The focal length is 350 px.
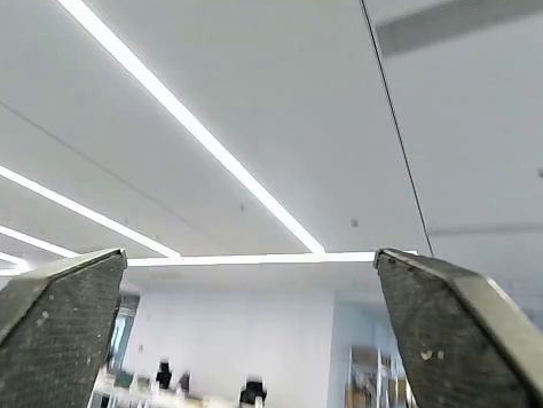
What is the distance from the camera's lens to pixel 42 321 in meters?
0.060

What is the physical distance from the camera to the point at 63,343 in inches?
2.56

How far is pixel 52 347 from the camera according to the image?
61 mm

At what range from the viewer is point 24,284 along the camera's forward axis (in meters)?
0.064

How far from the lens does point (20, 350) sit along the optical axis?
54mm

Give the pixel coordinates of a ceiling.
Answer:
[349,78]

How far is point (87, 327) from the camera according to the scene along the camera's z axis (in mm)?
74

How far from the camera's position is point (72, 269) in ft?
0.234

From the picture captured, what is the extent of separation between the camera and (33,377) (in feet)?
0.185
